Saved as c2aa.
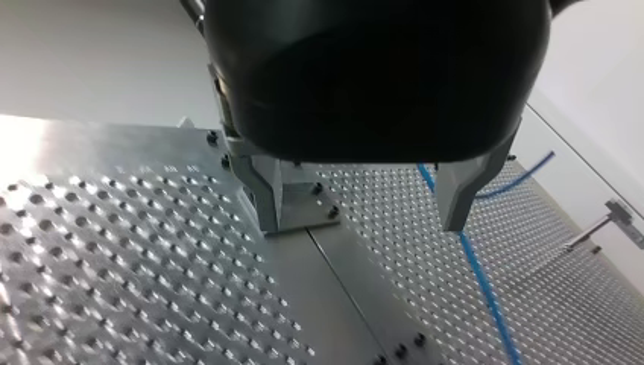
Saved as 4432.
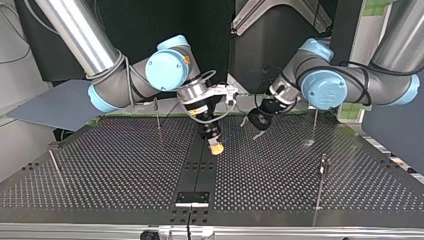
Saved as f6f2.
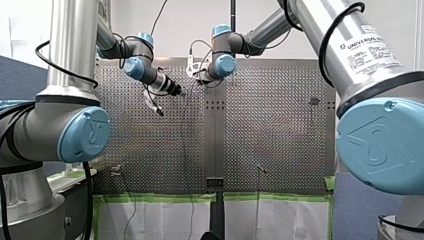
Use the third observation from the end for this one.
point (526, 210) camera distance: 798 millimeters
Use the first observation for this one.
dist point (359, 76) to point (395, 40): 8 millimeters
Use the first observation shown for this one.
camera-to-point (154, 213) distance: 321 millimeters
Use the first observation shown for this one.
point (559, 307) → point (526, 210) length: 227 millimeters
